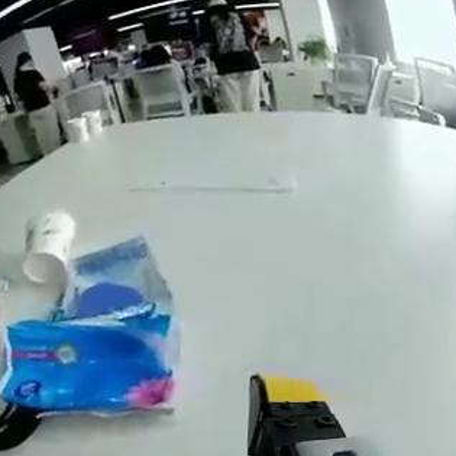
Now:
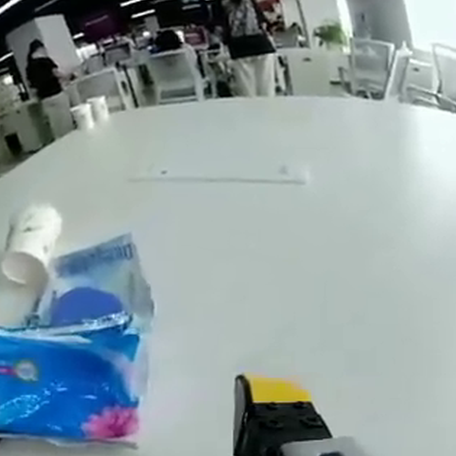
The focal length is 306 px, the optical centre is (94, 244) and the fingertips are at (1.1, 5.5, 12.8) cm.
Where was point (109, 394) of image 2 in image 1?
[145, 369]
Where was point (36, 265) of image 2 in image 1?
[57, 265]
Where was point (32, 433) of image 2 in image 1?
[77, 408]
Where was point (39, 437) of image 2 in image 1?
[84, 411]
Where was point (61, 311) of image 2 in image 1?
[85, 305]
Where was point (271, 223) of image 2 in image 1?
[266, 227]
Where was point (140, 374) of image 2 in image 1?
[173, 349]
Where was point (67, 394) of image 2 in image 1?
[106, 372]
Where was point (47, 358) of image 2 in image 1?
[85, 341]
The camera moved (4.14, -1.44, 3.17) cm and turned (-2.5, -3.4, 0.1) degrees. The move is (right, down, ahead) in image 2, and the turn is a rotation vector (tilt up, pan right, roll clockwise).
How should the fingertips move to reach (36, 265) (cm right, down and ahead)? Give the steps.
Same point in image 1: (57, 265)
Lens distortion: small
With the camera's turn undone = (57, 265) rotated by (2.5, 3.4, -0.1) degrees = (75, 252)
Shift in x = 75 - 36 = 39 px
Pixels from centre = 75 - 94 = -19 px
Depth = (focal length * move right - pixels from centre * move ahead) / shift = (306 * 4.14 - (-19) * 3.17) / 39 = (1266.84 - (-60.23)) / 39 = 1327.07 / 39 = 34.0 cm
Right of the camera = (x - centre x) * depth / focal length = (36 - 94) * 34.0 / 306 = -6.4 cm
Down from the camera = (y - centre y) * depth / focal length = (265 - 244) * 34.0 / 306 = 2.3 cm
From the fingertips = (right, down, depth) - fingertips = (-6.4, 2.3, 34.0) - (1.1, 5.5, 12.8) = (-7.5, -3.2, 21.2) cm
Would closing now pinch that exact spot? no
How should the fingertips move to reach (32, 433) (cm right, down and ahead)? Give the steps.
Same point in image 1: (77, 408)
Lens distortion: too large to triangulate
Depth by eye ~ 16.8 cm
Right of the camera ~ -4.0 cm
Down from the camera ~ 12.3 cm
From the fingertips = (right, down, depth) - fingertips = (-4.0, 12.3, 16.8) - (1.1, 5.5, 12.8) = (-5.1, 6.8, 4.0) cm
Would closing now pinch that exact spot? no
